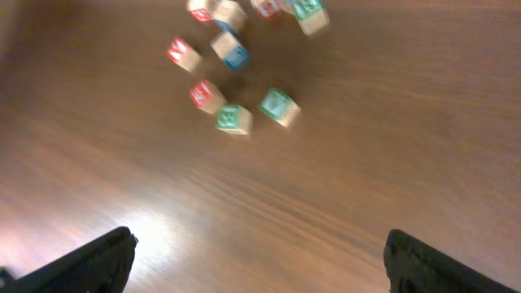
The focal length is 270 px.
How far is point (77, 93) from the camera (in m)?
0.542
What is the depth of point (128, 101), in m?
0.468
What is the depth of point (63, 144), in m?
0.533
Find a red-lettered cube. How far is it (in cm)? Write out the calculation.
Pixel: (208, 100)
Endpoints: (197, 107), (216, 88)
Span in the image = √((216 − 197)² + (107 − 88)²) = 27 px
Actual span ≈ 3.6 cm
Depth = focal length × actual span ÷ span in the image = 270 × 3.6 ÷ 27 = 36.0 cm
